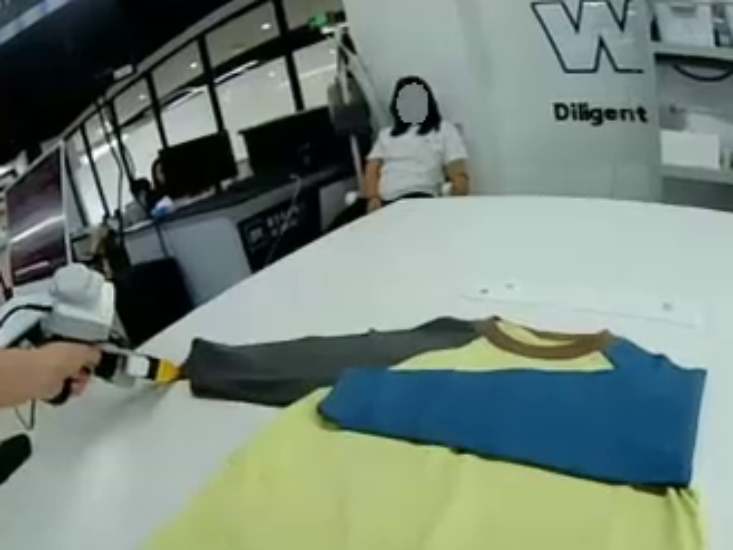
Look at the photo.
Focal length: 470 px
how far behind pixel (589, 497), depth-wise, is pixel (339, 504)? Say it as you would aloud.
Four centimetres
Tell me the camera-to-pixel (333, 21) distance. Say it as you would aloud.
Three hundred thirty-nine centimetres
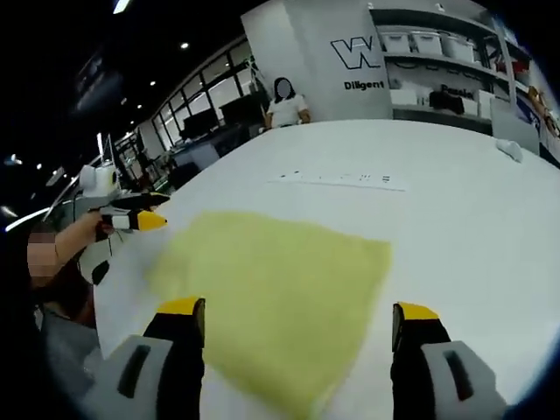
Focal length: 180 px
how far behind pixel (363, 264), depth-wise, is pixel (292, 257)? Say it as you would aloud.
Three centimetres
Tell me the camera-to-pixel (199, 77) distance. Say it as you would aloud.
Two hundred ninety-two centimetres
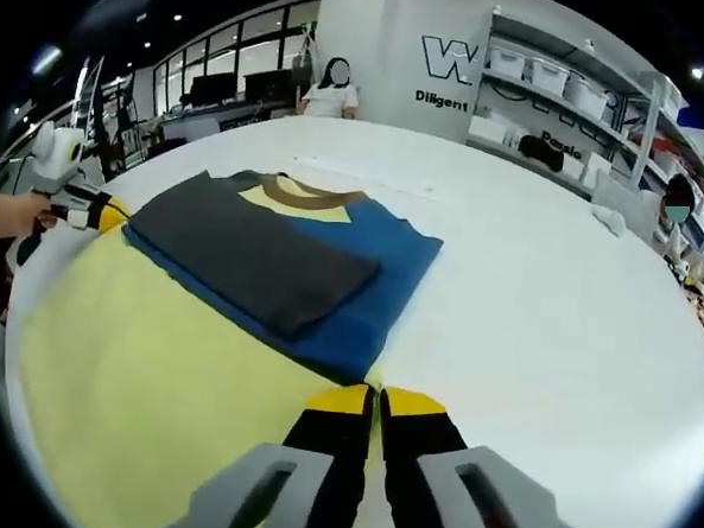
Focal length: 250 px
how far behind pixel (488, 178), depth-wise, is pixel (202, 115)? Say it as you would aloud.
One hundred fourteen centimetres
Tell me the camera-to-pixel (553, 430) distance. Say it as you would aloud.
Nine centimetres
